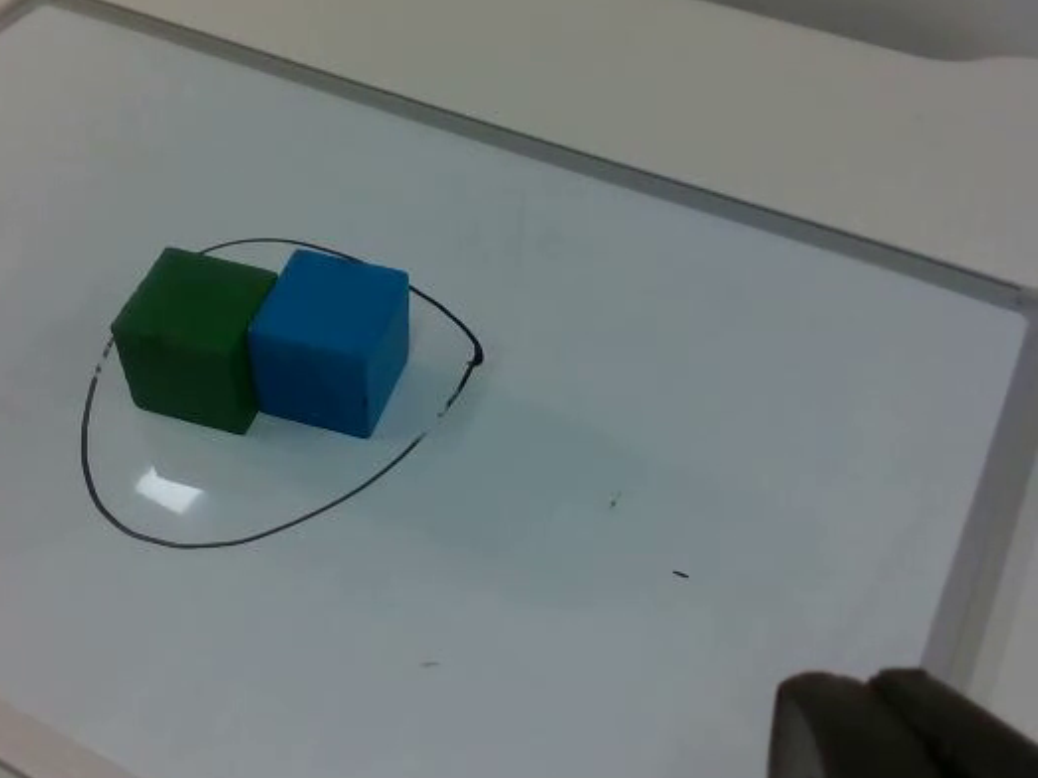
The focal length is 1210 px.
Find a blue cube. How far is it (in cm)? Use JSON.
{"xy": [330, 326], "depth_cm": 45.9}
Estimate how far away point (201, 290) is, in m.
0.473
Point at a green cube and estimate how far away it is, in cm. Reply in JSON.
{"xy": [179, 334], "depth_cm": 45.8}
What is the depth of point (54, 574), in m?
0.452
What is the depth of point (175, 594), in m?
0.445
